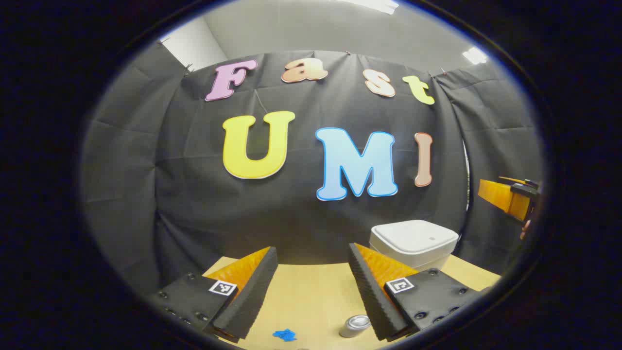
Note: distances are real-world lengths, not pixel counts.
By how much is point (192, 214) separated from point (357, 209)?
0.775 m

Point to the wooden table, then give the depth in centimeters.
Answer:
[311,292], 43.1 centimeters

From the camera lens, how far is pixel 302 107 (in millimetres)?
619

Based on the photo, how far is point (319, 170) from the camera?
1.995 feet

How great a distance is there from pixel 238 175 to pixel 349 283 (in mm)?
680

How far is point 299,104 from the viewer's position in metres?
0.620

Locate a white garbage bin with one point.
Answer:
(412, 242)

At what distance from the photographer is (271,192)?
1.968 feet

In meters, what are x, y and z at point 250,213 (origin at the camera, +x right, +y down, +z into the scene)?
(-0.247, 0.159, 0.594)

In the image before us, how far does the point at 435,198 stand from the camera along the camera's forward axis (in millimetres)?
623

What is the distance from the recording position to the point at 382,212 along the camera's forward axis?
61.2 cm

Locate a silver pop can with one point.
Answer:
[354,326]

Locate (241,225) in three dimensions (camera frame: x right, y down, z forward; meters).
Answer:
(-0.298, 0.226, 0.591)

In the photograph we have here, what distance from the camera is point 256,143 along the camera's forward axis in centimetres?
60.7

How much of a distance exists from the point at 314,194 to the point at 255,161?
28.3cm

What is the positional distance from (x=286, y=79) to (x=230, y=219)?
2.635ft

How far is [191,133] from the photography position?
0.592 metres
